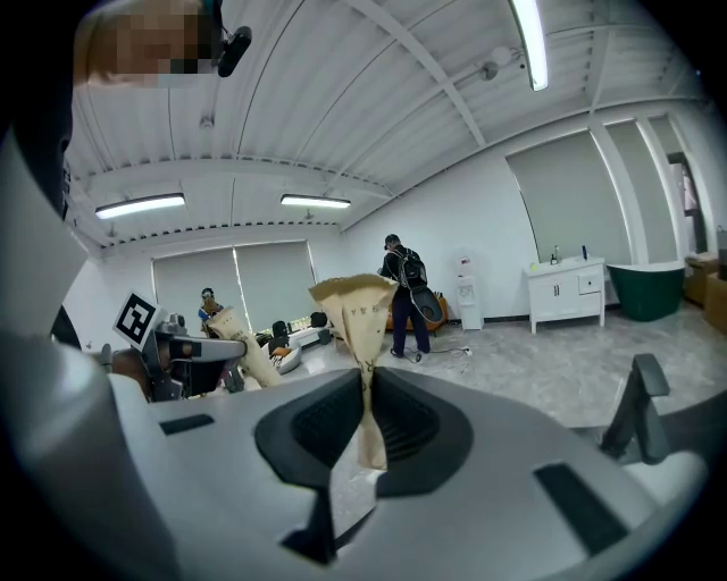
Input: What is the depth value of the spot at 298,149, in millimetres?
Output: Roughly 1668 millimetres
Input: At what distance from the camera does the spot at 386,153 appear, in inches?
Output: Roughly 84.9 inches
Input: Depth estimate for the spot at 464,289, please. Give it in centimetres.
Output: Roughly 243.7 centimetres
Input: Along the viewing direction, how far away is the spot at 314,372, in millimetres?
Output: Roughly 2418 millimetres
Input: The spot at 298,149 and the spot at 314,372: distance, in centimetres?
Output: Roughly 310.6 centimetres
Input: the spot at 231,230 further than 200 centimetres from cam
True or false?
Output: True
